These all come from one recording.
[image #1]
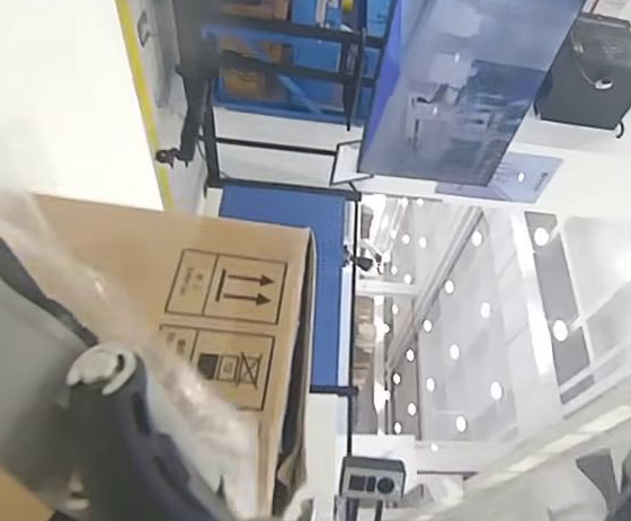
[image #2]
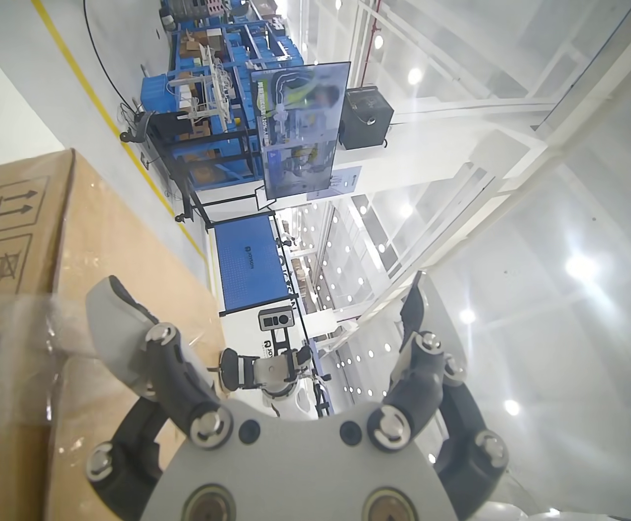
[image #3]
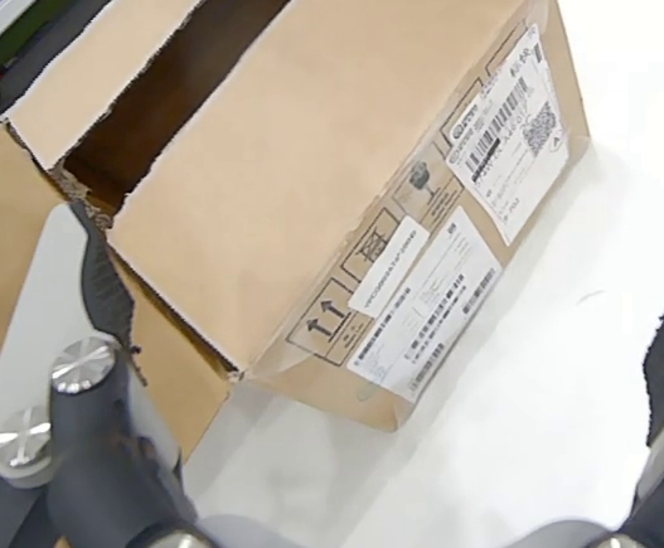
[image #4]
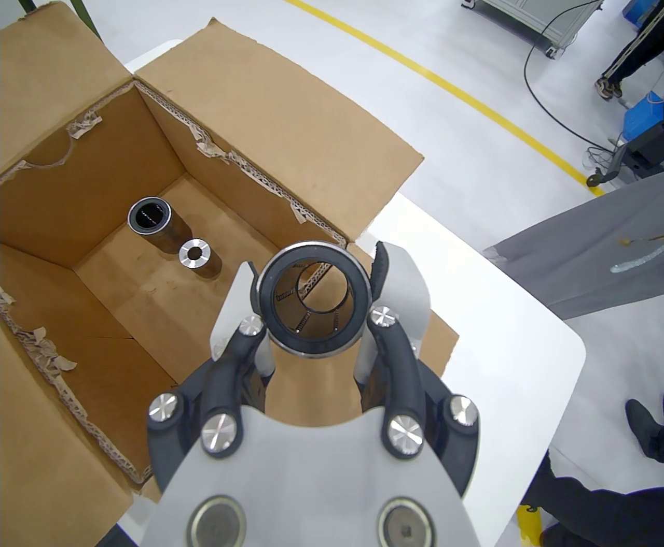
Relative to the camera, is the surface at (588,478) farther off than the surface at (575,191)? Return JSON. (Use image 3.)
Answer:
{"answer": false}
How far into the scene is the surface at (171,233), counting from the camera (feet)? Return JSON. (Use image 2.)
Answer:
{"answer_ft": 7.4}
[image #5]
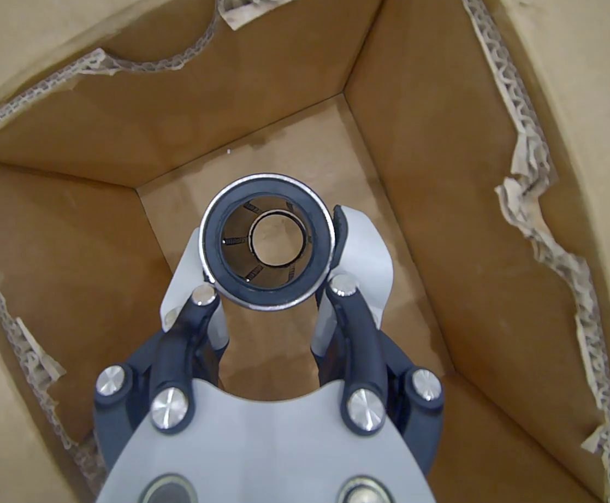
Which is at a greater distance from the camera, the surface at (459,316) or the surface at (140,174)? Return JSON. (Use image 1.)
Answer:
{"answer": "surface at (459,316)"}
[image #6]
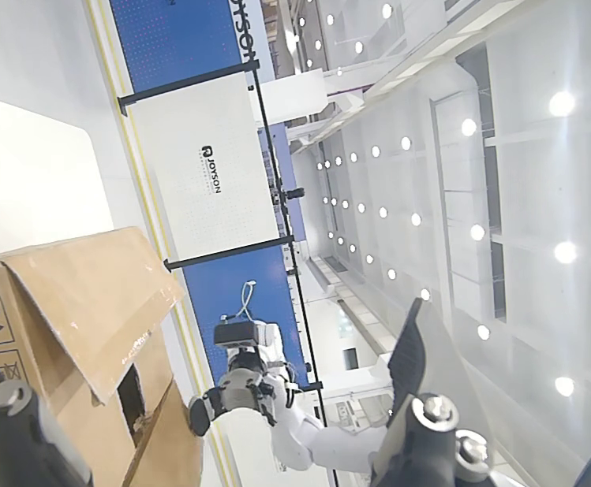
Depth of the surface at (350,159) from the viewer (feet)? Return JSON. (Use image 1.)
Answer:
{"answer_ft": 10.9}
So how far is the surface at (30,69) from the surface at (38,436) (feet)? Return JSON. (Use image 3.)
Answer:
{"answer_ft": 4.2}
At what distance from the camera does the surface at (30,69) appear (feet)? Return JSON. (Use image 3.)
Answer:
{"answer_ft": 3.8}
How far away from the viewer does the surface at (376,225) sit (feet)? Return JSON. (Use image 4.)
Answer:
{"answer_ft": 1.3}
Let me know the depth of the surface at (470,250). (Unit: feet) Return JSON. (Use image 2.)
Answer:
{"answer_ft": 17.7}
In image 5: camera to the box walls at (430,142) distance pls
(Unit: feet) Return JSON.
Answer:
{"answer_ft": 0.5}
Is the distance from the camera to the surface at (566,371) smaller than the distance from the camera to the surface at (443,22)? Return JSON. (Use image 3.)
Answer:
{"answer": false}
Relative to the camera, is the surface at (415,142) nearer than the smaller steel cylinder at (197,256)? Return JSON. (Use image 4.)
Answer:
{"answer": false}
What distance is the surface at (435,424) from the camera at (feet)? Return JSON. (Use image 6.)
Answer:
{"answer_ft": 0.3}
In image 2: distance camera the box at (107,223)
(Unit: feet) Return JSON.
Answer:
{"answer_ft": 0.5}
